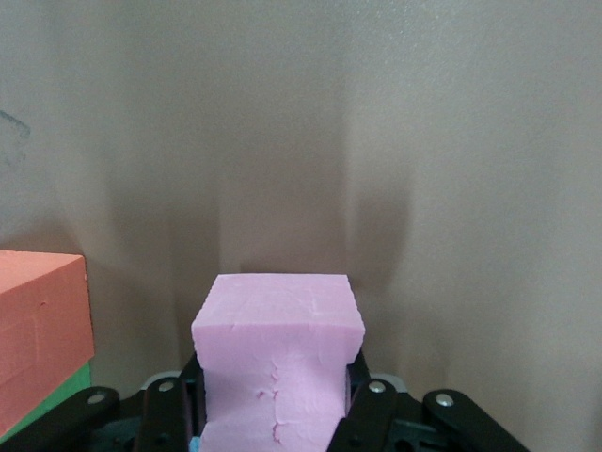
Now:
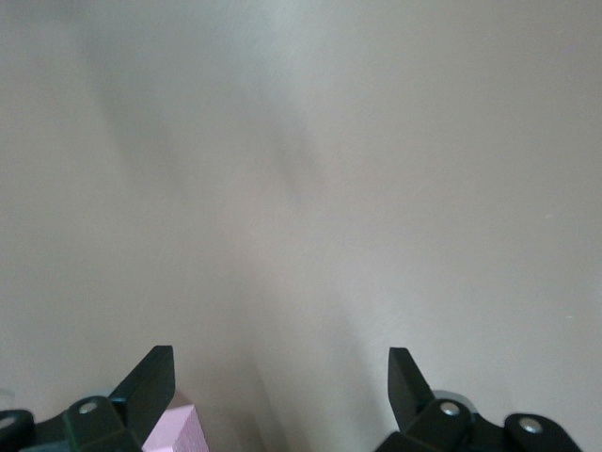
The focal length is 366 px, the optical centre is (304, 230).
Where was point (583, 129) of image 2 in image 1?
out of view
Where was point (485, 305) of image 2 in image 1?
out of view
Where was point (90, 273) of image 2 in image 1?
out of view
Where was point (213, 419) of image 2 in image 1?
[379, 316]
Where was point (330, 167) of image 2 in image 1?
out of view
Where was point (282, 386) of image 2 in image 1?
[537, 304]
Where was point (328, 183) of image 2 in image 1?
out of view
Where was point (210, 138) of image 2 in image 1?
out of view
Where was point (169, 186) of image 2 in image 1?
out of view
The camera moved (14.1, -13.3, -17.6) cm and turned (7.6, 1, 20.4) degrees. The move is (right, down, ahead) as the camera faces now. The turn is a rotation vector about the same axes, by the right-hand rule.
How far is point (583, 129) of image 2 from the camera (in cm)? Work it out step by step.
Match in image 1: out of view, so can't triangulate
Depth ~ 32.4 cm
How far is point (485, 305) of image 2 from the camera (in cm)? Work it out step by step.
Match in image 1: out of view, so can't triangulate
Depth ~ 34.2 cm
